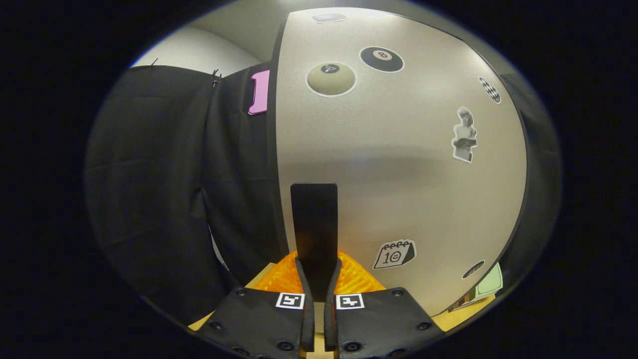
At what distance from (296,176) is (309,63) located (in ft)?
0.46

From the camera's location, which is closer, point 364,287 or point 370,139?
point 364,287

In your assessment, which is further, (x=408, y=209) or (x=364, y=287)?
(x=408, y=209)

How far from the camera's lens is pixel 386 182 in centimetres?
12.9

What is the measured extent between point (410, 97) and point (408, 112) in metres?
0.02

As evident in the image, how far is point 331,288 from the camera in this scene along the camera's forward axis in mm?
77

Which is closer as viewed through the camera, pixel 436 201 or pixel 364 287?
pixel 364 287

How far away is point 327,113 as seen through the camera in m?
0.13

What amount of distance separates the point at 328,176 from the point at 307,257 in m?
0.08

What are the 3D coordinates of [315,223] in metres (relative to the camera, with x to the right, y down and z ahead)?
(-0.002, 0.030, 0.101)

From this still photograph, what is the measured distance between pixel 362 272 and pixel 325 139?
0.12 metres

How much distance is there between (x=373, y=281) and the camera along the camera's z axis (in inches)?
3.24

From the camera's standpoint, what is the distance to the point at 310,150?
0.449 feet

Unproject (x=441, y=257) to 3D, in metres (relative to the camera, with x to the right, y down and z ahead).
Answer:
(0.152, 0.105, 0.134)

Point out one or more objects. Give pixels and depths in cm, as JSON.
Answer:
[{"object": "door", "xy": [398, 164], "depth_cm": 12.5}]

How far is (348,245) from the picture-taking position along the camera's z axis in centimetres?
14.5

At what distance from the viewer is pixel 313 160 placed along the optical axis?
0.14m

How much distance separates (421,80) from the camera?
0.10m
